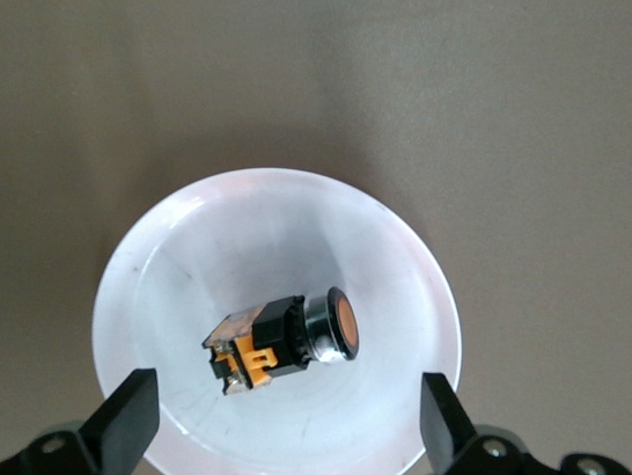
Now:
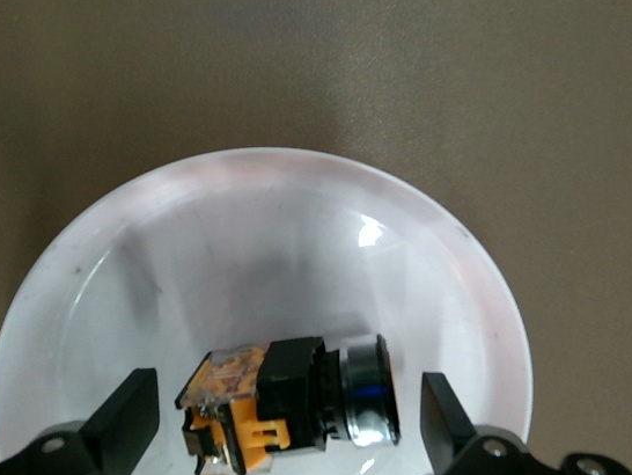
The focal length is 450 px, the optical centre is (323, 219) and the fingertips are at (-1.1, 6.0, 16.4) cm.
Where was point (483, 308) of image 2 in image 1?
[417, 263]
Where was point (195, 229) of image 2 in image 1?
[205, 232]
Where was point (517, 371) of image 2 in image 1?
[448, 305]
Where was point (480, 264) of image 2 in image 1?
[406, 232]
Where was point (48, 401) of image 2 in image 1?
[130, 359]
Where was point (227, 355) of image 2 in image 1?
[240, 315]
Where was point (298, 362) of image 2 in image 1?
[279, 311]
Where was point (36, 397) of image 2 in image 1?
[122, 357]
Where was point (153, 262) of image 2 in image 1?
[182, 257]
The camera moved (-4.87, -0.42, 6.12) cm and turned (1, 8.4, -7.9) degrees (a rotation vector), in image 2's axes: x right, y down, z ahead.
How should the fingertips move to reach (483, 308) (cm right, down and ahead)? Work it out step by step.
Match in image 1: (417, 263)
Lens distortion: small
Without the rotation = (417, 263) rotated by (-1, -8.4, 7.9) degrees = (343, 278)
Shift in x = 343 - 483 = -140 px
Pixels from centre = 343 - 323 = 20 px
Depth = (focal length * move right - pixels from centre * move ahead) / shift = (450 * (-4.87) - 20 * 6.12) / (-140) = (-2191.5 - 122.4) / (-140) = -2313.9 / (-140) = 16.5 cm
Right of the camera = (x - centre x) * depth / focal length = (483 - 323) * 16.5 / 450 = 5.9 cm
Down from the camera = (y - centre y) * depth / focal length = (308 - 219) * 16.5 / 450 = 3.3 cm
Offset = (right, down, depth) - fingertips = (5.9, 3.3, 16.5) - (-1.1, 6.0, 16.4) = (7.0, -2.7, 0.1) cm
Would the fingertips close on that exact spot? no
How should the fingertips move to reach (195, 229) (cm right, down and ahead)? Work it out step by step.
Match in image 1: (205, 232)
Lens distortion: small
Without the rotation = (205, 232) rotated by (-1, -8.4, 7.9) degrees = (130, 219)
Shift in x = 130 - 195 = -65 px
Pixels from centre = 130 - 323 = -193 px
Depth = (focal length * move right - pixels from centre * move ahead) / shift = (450 * (-4.87) - (-193) * 6.12) / (-65) = (-2191.5 - (-1181.16)) / (-65) = -1010.34 / (-65) = 15.5 cm
Right of the camera = (x - centre x) * depth / focal length = (195 - 323) * 15.5 / 450 = -4.4 cm
Down from the camera = (y - centre y) * depth / focal length = (229 - 219) * 15.5 / 450 = 0.3 cm
Offset = (right, down, depth) - fingertips = (-4.4, 0.3, 15.5) - (-1.1, 6.0, 16.4) = (-3.3, -5.7, -0.9) cm
Would the fingertips close on that exact spot? no
